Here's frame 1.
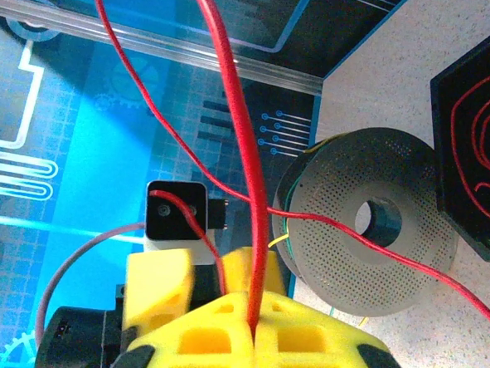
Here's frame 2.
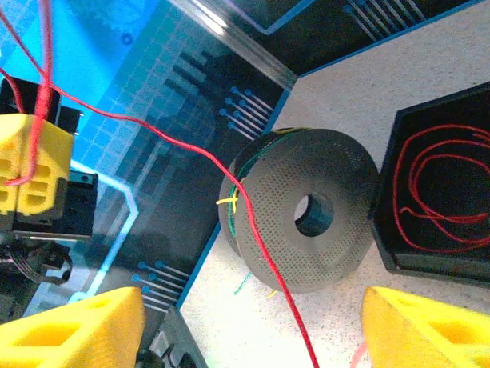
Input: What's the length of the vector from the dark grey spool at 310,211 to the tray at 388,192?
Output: 12 cm
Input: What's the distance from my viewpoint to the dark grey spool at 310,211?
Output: 42 cm
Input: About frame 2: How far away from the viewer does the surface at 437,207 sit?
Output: 34 cm
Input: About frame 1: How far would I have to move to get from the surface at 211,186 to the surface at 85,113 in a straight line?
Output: 36 cm
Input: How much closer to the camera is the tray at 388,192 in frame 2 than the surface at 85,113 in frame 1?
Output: 48 cm
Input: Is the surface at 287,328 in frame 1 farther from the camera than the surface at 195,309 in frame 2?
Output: Nope
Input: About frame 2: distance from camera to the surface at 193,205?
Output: 86 cm
